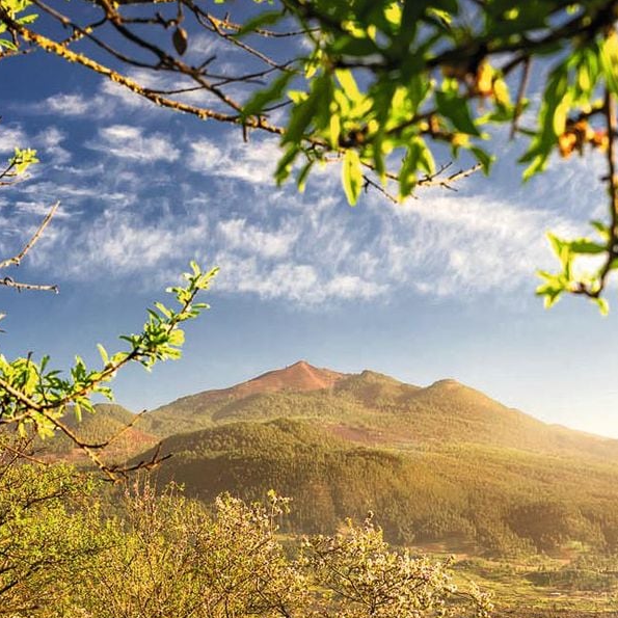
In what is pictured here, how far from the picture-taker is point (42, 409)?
3.76 m

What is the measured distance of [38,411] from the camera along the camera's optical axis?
3726mm

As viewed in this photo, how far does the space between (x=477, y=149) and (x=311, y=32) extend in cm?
36

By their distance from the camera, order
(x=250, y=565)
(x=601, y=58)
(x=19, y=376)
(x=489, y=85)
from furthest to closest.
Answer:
(x=250, y=565)
(x=19, y=376)
(x=489, y=85)
(x=601, y=58)

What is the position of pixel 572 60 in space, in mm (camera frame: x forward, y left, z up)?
(1010, -387, 357)

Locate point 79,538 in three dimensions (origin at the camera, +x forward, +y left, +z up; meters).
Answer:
(19.32, 6.78, -6.83)

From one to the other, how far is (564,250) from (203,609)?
24.0 m

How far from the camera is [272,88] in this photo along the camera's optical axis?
0.99 m

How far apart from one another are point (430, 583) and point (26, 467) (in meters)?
18.8

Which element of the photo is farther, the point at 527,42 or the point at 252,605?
the point at 252,605

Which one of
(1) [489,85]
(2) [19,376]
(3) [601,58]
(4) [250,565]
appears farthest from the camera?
(4) [250,565]

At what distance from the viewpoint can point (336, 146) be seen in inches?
44.1

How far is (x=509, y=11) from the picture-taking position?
1.10 meters

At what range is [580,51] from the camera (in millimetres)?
1001

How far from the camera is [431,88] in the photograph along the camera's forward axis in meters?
1.15

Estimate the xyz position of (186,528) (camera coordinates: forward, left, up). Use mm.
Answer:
(24413, 4594, -8276)

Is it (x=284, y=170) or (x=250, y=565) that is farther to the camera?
(x=250, y=565)

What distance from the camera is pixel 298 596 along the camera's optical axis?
83.4 ft

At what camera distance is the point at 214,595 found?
23.2 m

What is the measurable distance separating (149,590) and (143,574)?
2.18 feet

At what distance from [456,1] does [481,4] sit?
8cm

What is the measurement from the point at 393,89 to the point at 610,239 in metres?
0.49
